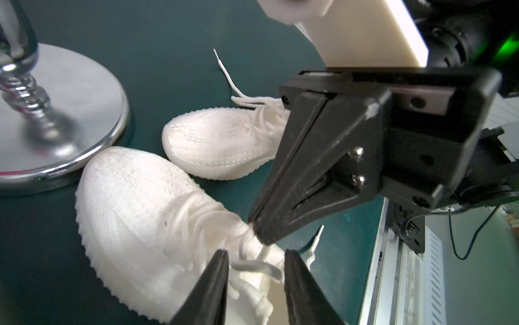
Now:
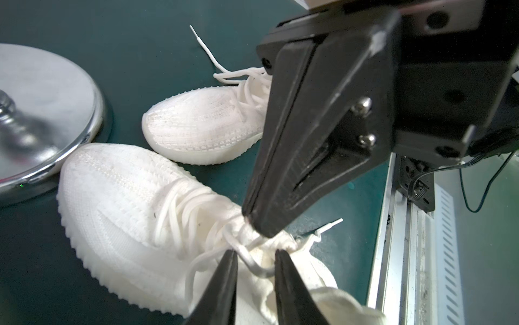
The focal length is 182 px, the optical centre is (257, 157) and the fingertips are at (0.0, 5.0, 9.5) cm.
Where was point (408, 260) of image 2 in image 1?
[397, 300]
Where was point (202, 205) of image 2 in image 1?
[214, 220]
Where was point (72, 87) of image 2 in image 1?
[104, 92]
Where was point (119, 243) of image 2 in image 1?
[129, 246]
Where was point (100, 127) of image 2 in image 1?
[123, 131]
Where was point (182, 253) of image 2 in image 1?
[190, 265]
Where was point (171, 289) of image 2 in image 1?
[173, 298]
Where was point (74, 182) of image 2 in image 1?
[95, 181]
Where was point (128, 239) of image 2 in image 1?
[138, 244]
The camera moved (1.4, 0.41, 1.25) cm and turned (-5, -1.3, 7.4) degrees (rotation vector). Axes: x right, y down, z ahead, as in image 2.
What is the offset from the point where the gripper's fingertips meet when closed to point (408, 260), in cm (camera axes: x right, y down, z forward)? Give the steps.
Match in image 1: (397, 300)
Lens distortion: small
Without the rotation = (397, 300) rotated by (5, 1.3, -7.4) degrees = (411, 260)
Shift in x = 411 - 408 = 3 px, too small to triangulate
Depth ~ 23.5 cm
Right of the camera ~ 19.6 cm
Down from the camera ~ 12.5 cm
Offset = (right, down, depth) - fingertips = (19.6, 12.5, 23.5) - (0.0, 5.0, 9.5) = (19.6, 7.5, 14.0) cm
Would the fingertips close on that exact spot? no
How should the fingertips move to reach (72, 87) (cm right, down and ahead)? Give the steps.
Match in image 1: (104, 92)
Lens distortion: small
Without the rotation = (104, 92) rotated by (5, 1.3, -7.4) degrees = (98, 96)
Shift in x = 98 - 72 = 26 px
Pixels from centre = 98 - 257 = -159 px
Depth = (focal length * move right - pixels from centre * move ahead) / shift = (182 * 1.4 - (-159) * 1.25) / 26 = (254.8 - (-198.75)) / 26 = 453.55 / 26 = 17.4 cm
Right of the camera ~ -17.8 cm
Down from the camera ~ -6.3 cm
Offset = (right, down, depth) - fingertips = (-17.8, -6.3, 17.4) - (0.0, 5.0, 9.5) = (-17.8, -11.3, 7.9) cm
Would the fingertips close on that exact spot? no
